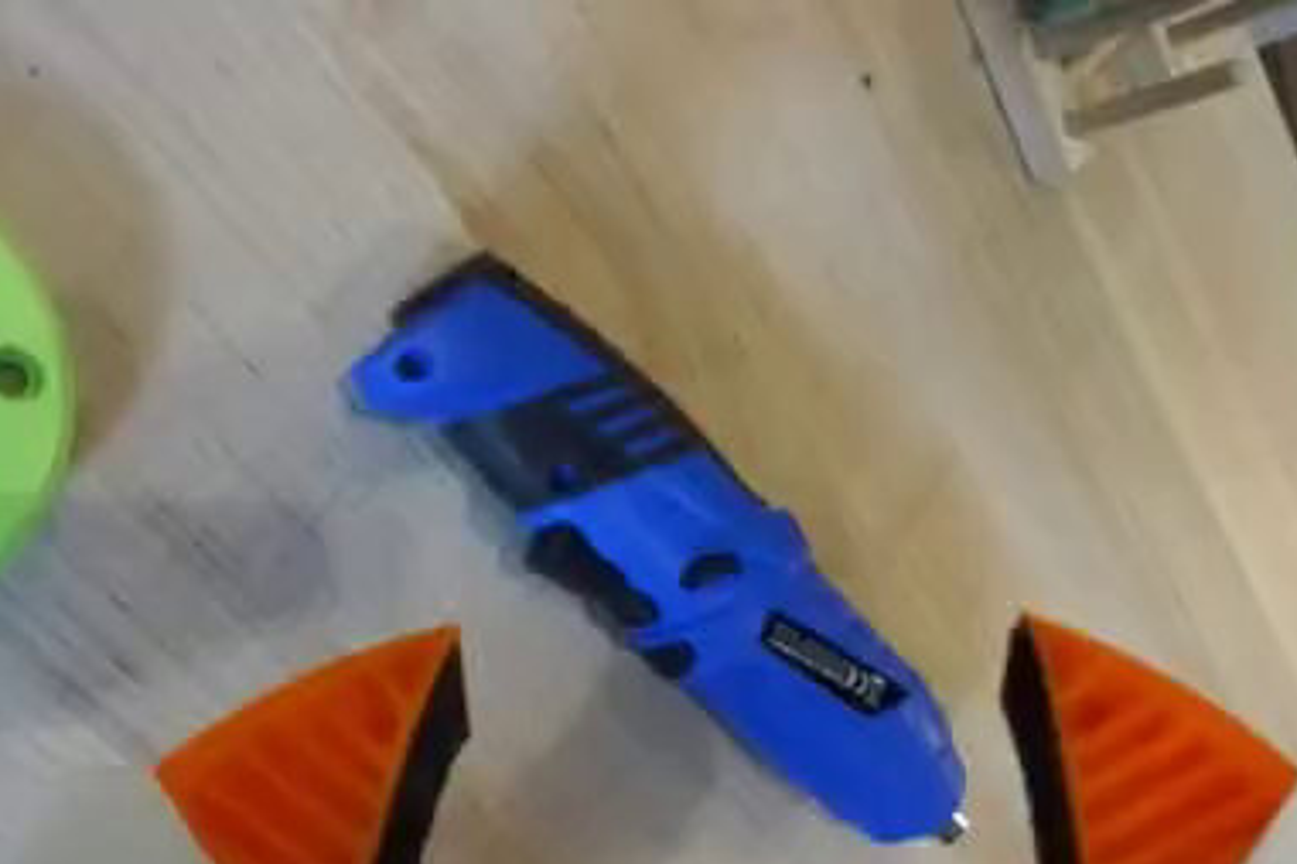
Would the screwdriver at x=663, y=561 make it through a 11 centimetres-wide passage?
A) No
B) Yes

B)

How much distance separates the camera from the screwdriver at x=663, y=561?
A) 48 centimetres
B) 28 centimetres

B)

